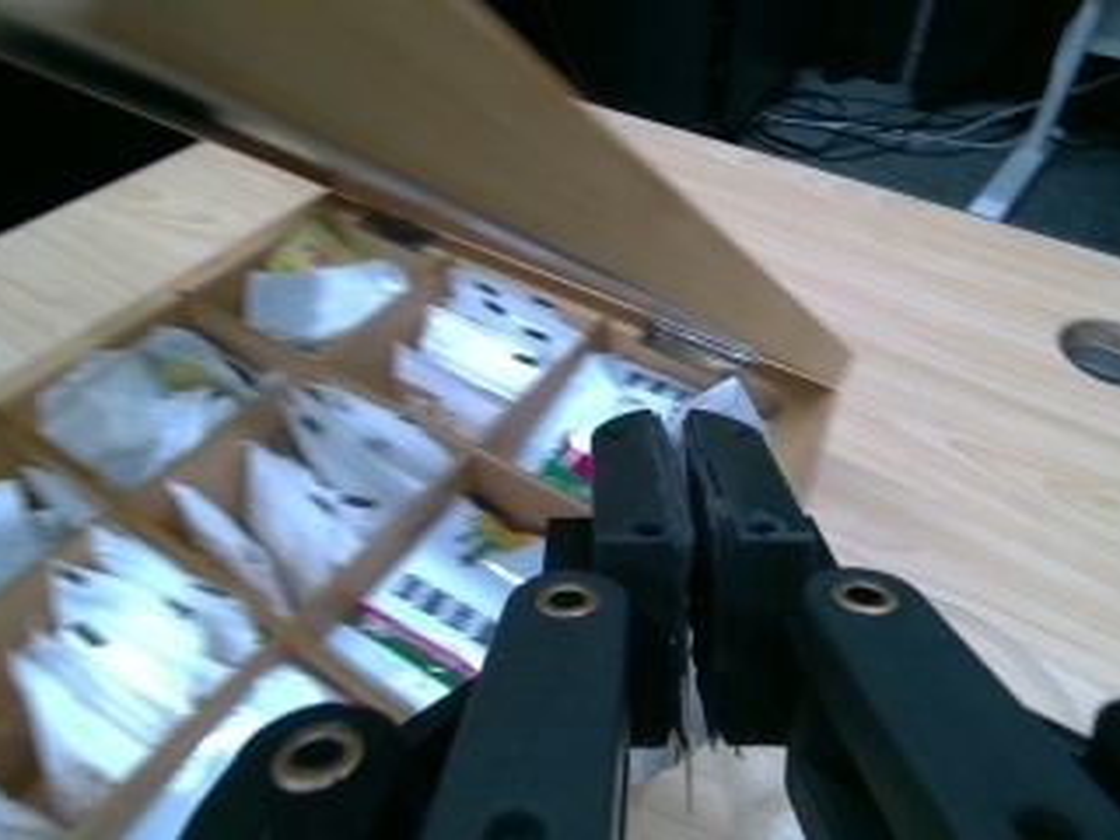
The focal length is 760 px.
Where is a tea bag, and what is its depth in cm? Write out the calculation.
Pixel: (306, 306)
Endpoints: (245, 312), (388, 298)
Apparent span = √((388 − 245)² + (312 − 298)²) = 144 px
Real span ≈ 5.2 cm
Depth = focal length × real span ÷ apparent span = 760 × 5.2 ÷ 144 = 27.4 cm
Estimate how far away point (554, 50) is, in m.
1.53
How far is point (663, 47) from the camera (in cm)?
151.7
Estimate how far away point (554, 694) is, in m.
0.06
